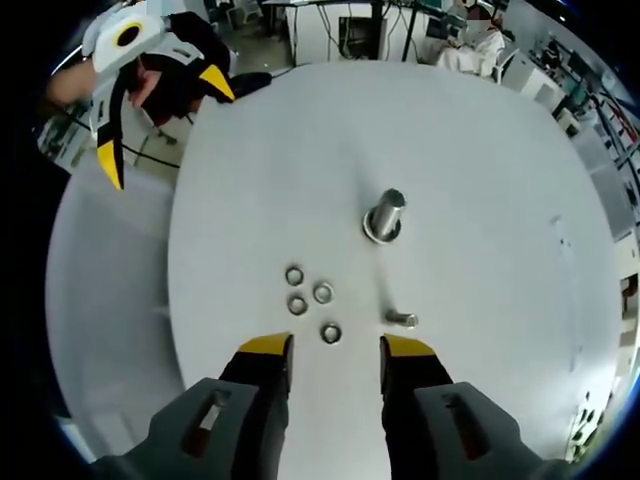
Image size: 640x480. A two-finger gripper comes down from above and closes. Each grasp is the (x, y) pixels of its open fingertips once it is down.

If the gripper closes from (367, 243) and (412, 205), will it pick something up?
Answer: Yes

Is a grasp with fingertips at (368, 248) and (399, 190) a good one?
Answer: Yes

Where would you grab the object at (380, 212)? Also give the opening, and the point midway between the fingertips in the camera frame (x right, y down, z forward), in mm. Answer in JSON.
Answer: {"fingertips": [[363, 206], [407, 229]], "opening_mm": 42, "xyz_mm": [49, -23, 172]}

